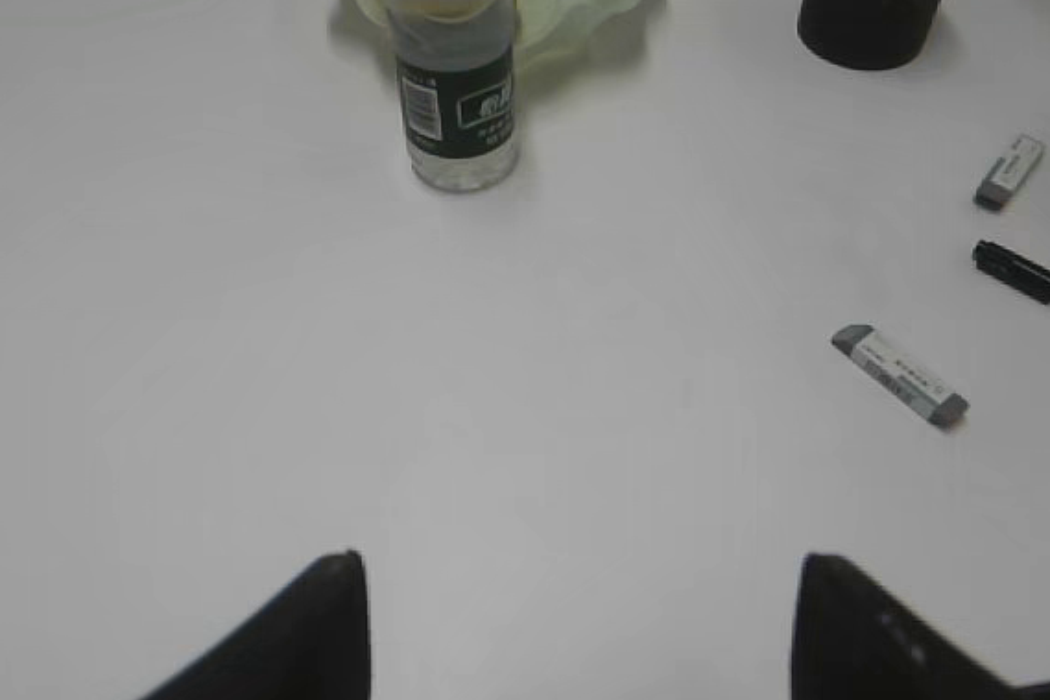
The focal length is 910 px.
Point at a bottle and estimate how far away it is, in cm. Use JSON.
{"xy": [453, 12], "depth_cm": 40.5}
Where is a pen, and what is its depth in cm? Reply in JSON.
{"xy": [997, 261], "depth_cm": 45.1}
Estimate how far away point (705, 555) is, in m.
0.37
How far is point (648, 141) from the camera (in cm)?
51.1
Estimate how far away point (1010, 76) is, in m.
0.55
